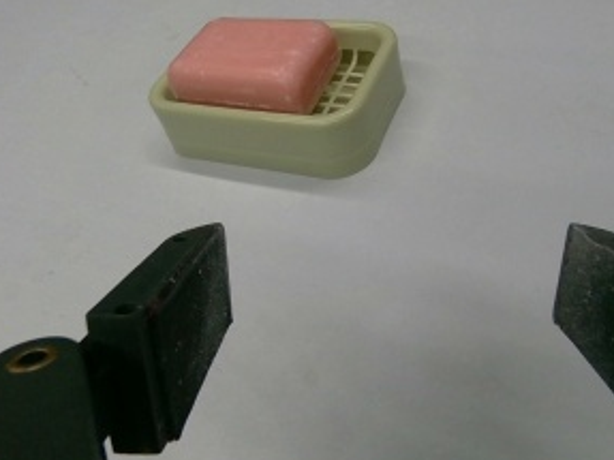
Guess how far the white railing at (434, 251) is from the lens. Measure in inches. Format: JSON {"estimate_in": null}
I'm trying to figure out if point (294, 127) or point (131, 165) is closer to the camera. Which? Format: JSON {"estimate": "point (294, 127)"}
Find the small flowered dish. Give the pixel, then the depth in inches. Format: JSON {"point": null, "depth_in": null}
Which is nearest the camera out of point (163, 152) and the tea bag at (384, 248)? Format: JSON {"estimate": null}
